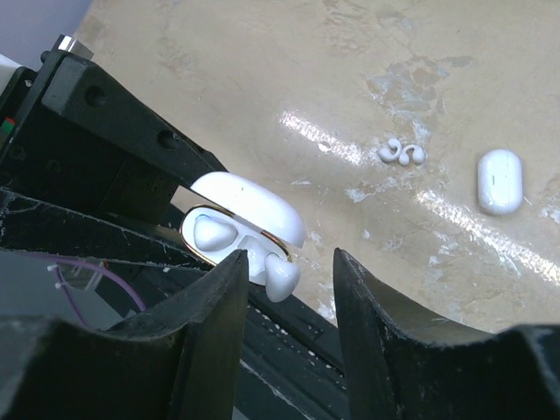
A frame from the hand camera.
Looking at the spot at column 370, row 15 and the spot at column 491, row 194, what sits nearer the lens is the spot at column 491, row 194.
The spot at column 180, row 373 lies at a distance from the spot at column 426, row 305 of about 37.2 cm.
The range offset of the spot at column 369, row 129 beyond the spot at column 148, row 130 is 27.5 cm.
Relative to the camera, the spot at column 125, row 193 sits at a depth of 17.9 cm.
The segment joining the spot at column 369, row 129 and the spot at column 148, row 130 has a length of 32.4 cm.
